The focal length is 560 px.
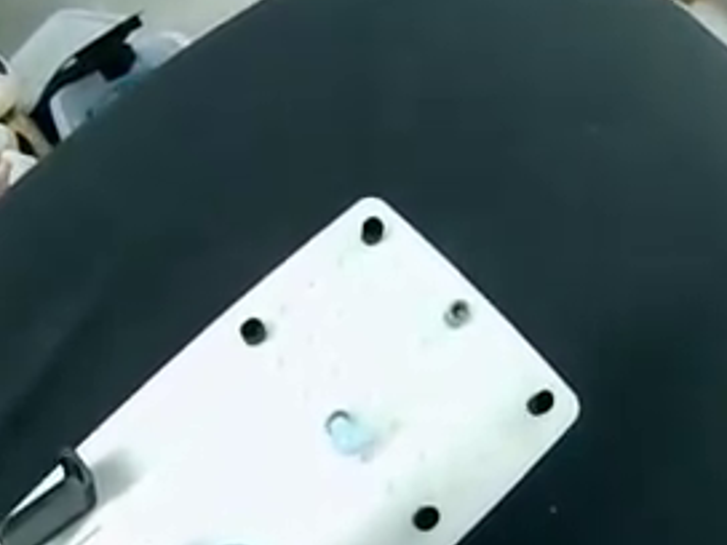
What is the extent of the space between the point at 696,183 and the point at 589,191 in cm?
9.4

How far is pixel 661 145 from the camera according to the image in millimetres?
352

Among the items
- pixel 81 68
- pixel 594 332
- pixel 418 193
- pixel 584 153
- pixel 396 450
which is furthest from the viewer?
pixel 81 68

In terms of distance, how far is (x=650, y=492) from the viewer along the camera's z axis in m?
0.26

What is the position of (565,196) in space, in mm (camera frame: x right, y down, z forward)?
(121, -51, 326)

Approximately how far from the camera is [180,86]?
34.7 cm

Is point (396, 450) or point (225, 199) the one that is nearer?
point (396, 450)

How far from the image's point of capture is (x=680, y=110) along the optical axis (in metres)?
0.37

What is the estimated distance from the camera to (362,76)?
1.159 ft

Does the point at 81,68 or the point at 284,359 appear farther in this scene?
the point at 81,68

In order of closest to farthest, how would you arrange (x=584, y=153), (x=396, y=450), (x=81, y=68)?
(x=396, y=450), (x=584, y=153), (x=81, y=68)

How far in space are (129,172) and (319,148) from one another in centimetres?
11.4

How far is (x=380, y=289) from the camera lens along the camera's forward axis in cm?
28.6

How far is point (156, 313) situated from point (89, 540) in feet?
0.40

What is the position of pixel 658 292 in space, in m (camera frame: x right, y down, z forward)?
(0.177, 0.003, 0.307)

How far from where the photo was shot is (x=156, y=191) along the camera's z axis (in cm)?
31.3

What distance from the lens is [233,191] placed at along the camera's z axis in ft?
1.03

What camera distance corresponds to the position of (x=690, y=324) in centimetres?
30.1

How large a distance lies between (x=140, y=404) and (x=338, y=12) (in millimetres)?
299

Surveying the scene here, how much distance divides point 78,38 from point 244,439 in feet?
4.93

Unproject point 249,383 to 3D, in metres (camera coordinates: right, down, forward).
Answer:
(-0.055, 0.053, 0.263)

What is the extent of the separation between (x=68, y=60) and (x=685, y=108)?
1362 millimetres

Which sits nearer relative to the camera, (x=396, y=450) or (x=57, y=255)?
(x=396, y=450)
